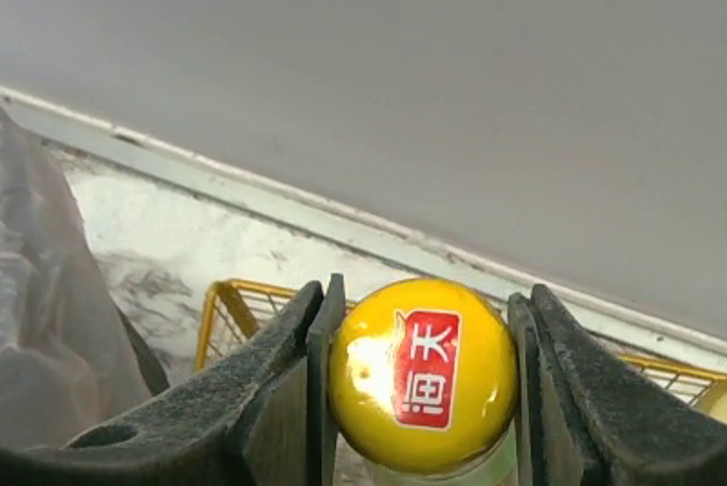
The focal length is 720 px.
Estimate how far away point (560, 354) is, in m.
0.10
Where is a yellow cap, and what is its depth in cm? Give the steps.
Location: (424, 377)
Endpoints: (422, 281), (422, 474)
Size in the image = 474 - 281 = 193 px
Actual size ≈ 3.1 cm
Depth = focal length * actual size / size in the image = 720 * 3.1 / 193 = 11.6 cm
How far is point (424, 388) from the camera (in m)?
0.11
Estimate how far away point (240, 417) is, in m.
0.08
